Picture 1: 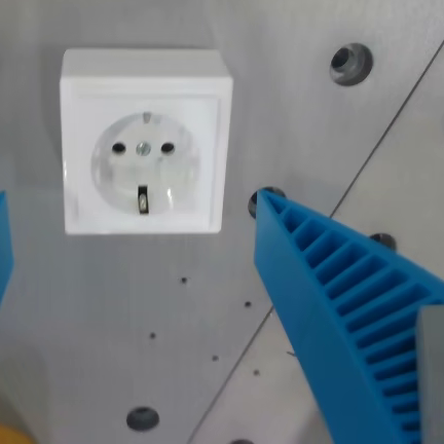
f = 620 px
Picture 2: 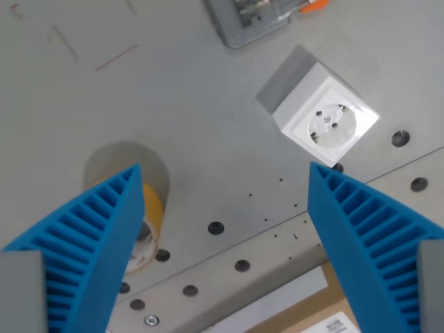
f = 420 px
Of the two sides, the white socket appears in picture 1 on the left.
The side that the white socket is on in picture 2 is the right.
